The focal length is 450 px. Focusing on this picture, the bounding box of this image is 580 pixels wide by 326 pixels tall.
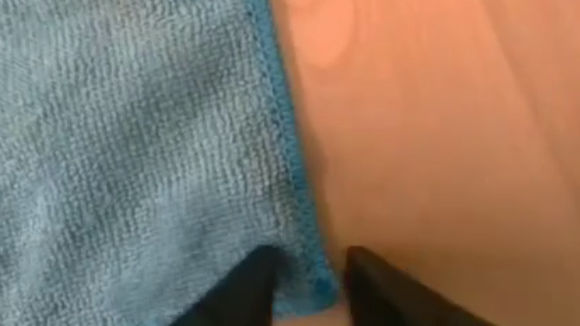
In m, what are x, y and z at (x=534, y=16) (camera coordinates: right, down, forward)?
(0.053, -0.032, 0.102)

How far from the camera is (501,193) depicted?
0.333ft

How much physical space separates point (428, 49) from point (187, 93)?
0.056 meters

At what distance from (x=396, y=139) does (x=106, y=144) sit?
2.69 inches

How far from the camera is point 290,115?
0.104 meters

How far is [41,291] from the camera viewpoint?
0.350 ft

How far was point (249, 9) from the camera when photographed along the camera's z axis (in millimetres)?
106

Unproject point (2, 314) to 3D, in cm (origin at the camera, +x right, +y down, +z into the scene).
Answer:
(-7.2, 3.8, 10.8)

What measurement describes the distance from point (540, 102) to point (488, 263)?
0.037 metres

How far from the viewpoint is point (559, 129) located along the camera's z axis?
0.101m

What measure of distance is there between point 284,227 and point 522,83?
0.061 metres

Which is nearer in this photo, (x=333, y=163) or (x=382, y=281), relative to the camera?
(x=382, y=281)

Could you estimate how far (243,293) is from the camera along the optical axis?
76 millimetres

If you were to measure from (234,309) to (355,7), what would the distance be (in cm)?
7.2

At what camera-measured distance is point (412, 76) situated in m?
0.104

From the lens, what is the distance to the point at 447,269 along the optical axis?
10.2cm

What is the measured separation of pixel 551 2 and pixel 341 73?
0.048m

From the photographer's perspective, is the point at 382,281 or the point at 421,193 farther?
the point at 421,193

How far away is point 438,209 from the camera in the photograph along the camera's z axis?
4.04 inches

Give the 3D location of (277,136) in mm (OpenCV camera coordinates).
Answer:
(-3, -6, 104)
